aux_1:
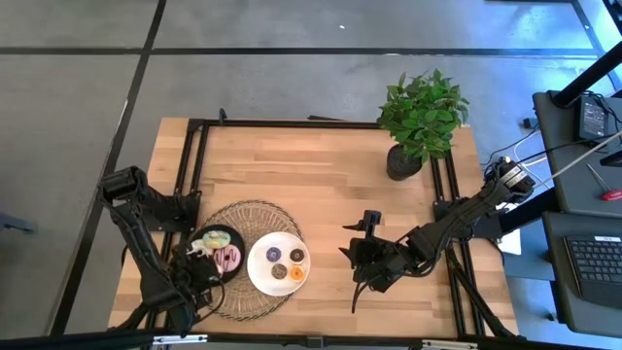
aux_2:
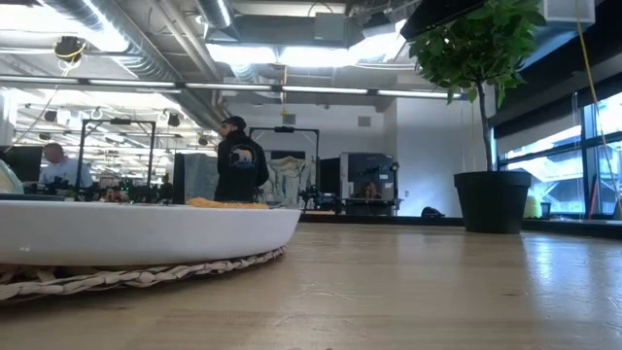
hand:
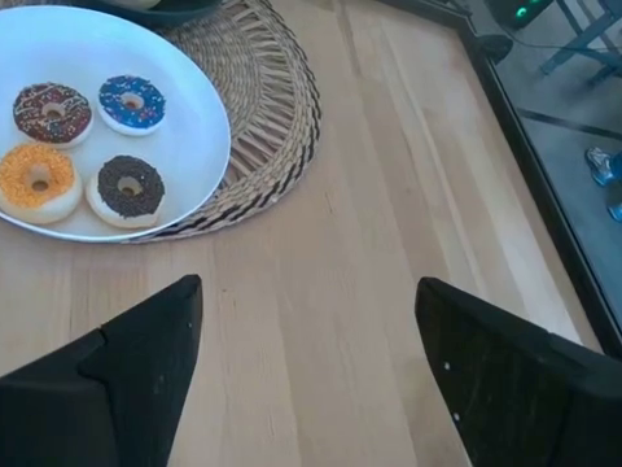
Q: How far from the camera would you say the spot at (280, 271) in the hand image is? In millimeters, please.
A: 331 millimetres.
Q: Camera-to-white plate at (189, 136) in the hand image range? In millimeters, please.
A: 326 millimetres.
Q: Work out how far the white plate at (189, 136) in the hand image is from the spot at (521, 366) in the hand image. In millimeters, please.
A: 302 millimetres.
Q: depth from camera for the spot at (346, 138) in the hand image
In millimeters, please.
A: 441 millimetres.
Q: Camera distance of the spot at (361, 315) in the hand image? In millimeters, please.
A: 351 millimetres.
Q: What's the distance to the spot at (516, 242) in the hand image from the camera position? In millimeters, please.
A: 502 millimetres.
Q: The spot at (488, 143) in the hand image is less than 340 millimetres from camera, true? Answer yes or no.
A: No.
